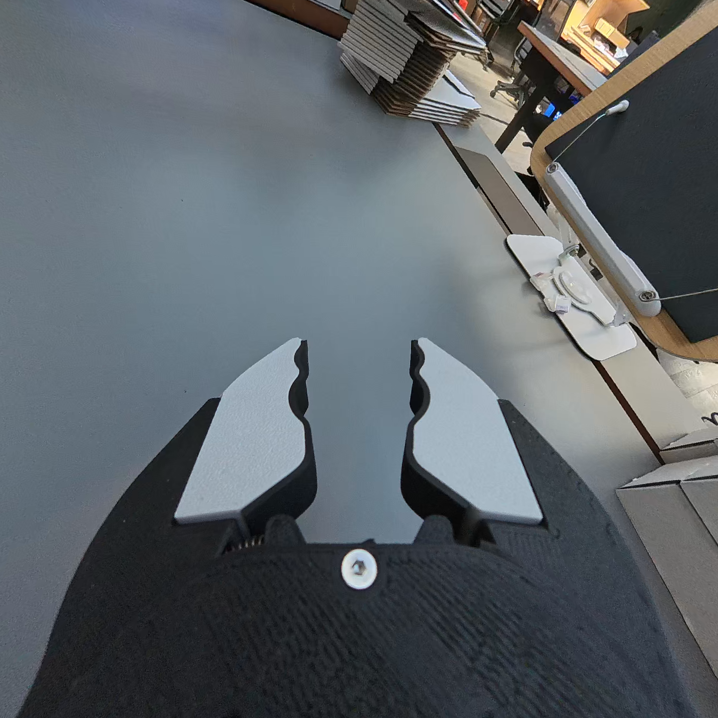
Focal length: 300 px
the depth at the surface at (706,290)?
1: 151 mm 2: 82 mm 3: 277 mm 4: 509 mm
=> 3
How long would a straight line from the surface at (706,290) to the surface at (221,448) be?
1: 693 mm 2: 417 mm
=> 2
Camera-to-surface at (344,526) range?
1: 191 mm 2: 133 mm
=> 1
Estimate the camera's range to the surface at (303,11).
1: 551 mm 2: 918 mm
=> 1
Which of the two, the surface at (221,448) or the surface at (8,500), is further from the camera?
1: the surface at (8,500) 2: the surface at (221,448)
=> 1
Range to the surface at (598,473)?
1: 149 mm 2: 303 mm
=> 2
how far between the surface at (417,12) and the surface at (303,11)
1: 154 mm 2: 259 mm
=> 2
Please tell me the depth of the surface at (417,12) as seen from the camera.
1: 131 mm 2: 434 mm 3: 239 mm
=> 2
